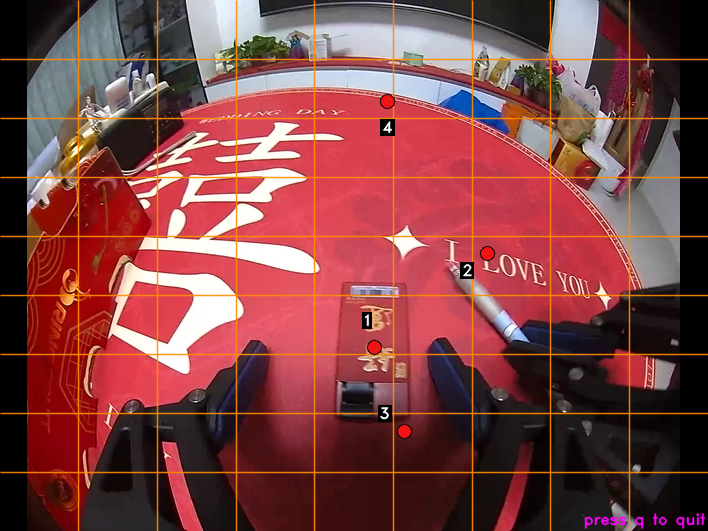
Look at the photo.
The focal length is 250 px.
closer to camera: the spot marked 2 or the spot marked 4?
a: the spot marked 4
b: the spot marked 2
b
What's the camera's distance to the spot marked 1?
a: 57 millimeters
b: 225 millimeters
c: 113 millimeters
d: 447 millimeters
c
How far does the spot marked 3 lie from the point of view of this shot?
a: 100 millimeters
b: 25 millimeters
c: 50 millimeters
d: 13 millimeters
a
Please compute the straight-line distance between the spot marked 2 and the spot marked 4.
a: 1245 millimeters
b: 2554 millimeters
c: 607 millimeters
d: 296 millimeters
d
